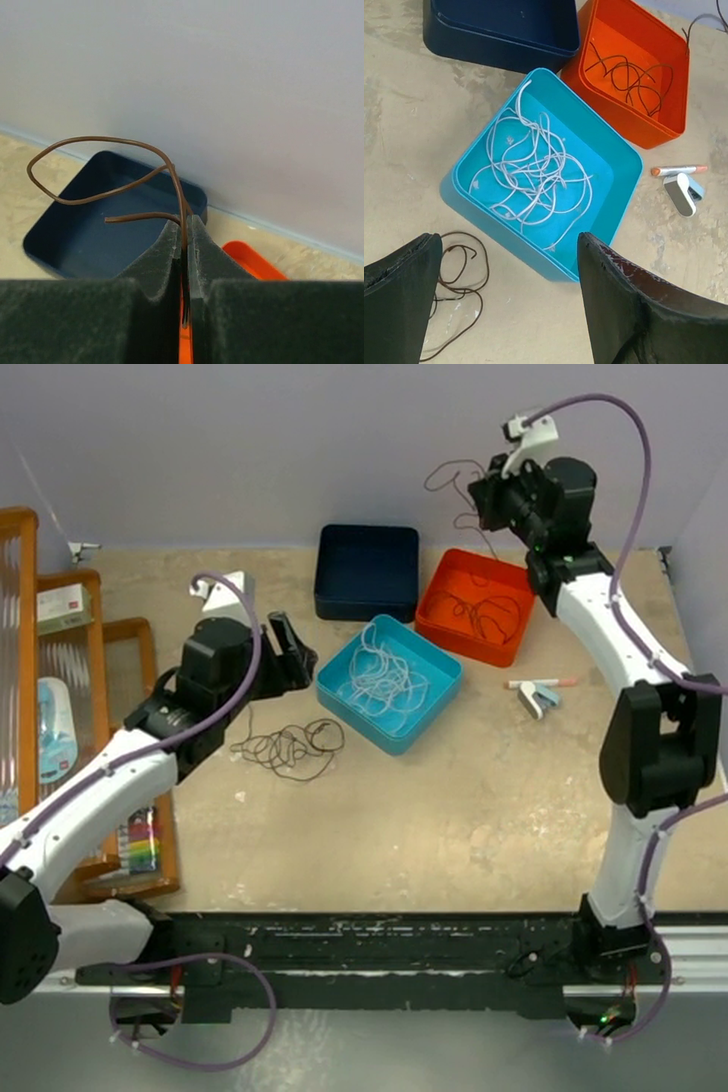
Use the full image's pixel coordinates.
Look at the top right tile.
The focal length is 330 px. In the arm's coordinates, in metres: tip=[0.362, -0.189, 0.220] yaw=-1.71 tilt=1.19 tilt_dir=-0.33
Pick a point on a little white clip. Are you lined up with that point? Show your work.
Little white clip: at (684, 193)
Spot straight below the gripper: (426, 267)
Gap right in the image: about 0.353 m
Gap up in the image: about 0.116 m
Image right, in the arm's axes = (cos(yaw), sin(yaw)) = (cos(-1.71), sin(-1.71)) = (-0.139, -0.990)
Image up, in the arm's axes = (-sin(yaw), cos(yaw)) = (0.990, -0.139)
Move = gap right * image right + gap up * image up = 0.353 * (-0.139, -0.990) + 0.116 * (0.990, -0.139) = (0.066, -0.366) m
Target = tip + move = (0.362, -0.189) + (0.066, -0.366) = (0.428, -0.555) m
Distance to move = sqrt(0.066^2 + (-0.366)^2) = 0.372 m
Lined up (within 0.02 m)? 0.372 >= 0.02, so no
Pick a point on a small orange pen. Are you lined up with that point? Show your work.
Small orange pen: at (676, 170)
Spot straight below the gripper: (426, 267)
Gap right in the image: about 0.359 m
Gap up in the image: about 0.158 m
Image right, in the arm's axes = (cos(yaw), sin(yaw)) = (cos(-1.71), sin(-1.71)) = (-0.139, -0.990)
Image up, in the arm's axes = (-sin(yaw), cos(yaw)) = (0.990, -0.139)
Move = gap right * image right + gap up * image up = 0.359 * (-0.139, -0.990) + 0.158 * (0.990, -0.139) = (0.107, -0.377) m
Target = tip + move = (0.362, -0.189) + (0.107, -0.377) = (0.469, -0.566) m
Distance to move = sqrt(0.107^2 + (-0.377)^2) = 0.392 m
Lined up (within 0.02 m)? 0.392 >= 0.02, so no
